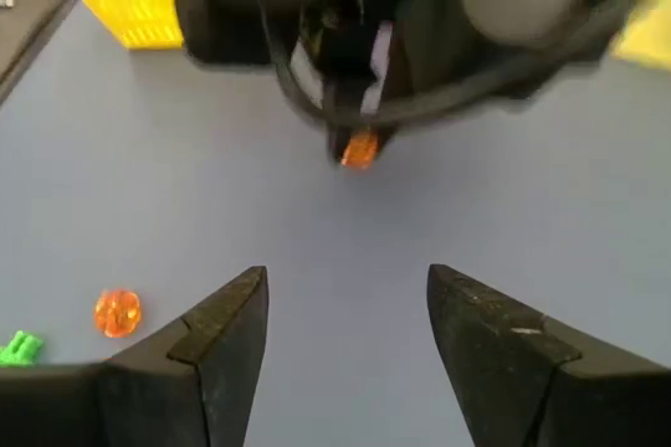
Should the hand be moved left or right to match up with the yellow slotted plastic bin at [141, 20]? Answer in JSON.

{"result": "left"}

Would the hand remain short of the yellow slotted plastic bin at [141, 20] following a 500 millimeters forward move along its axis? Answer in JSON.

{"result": false}

